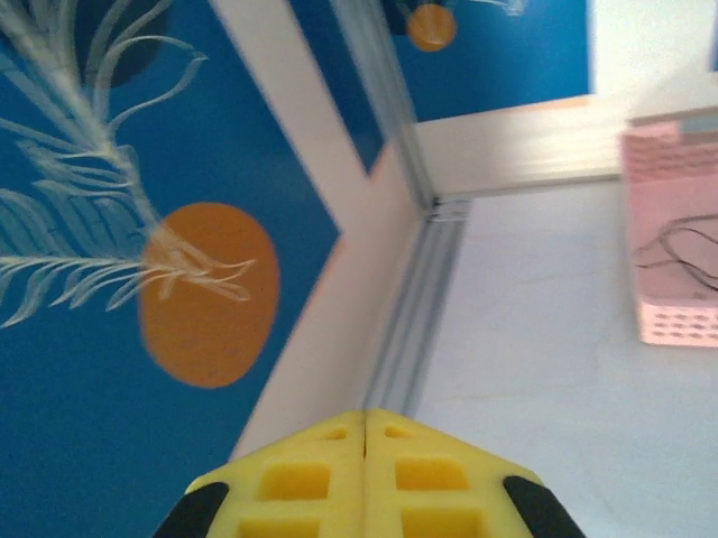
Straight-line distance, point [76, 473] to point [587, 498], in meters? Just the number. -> 0.400
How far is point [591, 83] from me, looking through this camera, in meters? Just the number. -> 0.566
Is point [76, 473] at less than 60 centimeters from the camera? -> yes
